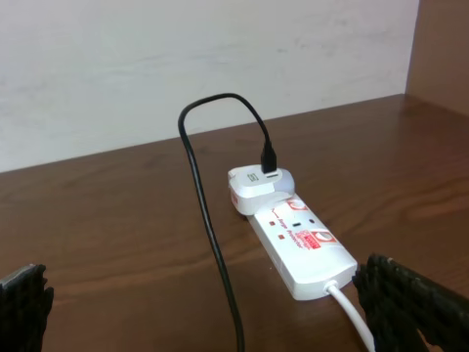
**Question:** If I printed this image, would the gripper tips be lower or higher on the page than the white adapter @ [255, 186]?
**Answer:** In the image, the gripper tips appear lower than the white adapter @ [255, 186].

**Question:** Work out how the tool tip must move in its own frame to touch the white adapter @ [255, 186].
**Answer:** In the gripper's own frame, the offset from the fingertips to the white adapter @ [255, 186] is 6.5 cm right, 8.2 cm down and 23.4 cm forward.

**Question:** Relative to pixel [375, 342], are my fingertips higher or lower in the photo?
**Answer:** The fingertips are higher in the photo.

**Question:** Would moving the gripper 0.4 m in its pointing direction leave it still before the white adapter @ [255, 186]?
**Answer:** No

